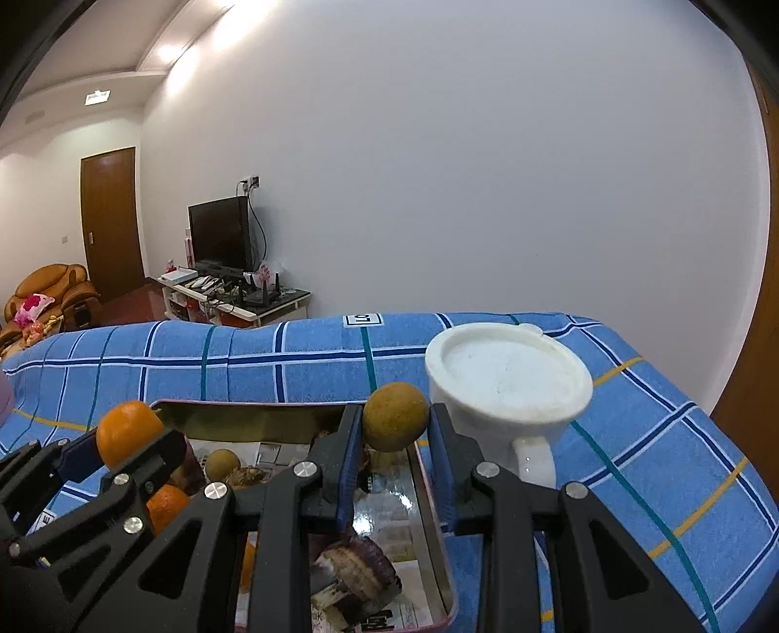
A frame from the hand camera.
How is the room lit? By ceiling lights, fairly bright
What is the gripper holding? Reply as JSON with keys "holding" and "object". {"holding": true, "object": "small round brown item"}
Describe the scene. A black gripper holds a small round brown item above a metal tin containing orange and brown items, next to a white lidded mug on a blue striped cloth. Behind the table is a room with pale walls, a TV on a low stand, a brown leather armchair and a wooden door.
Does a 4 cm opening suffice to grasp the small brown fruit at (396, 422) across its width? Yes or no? Yes.
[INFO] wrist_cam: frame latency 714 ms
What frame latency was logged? The logged frame latency was 714 ms.
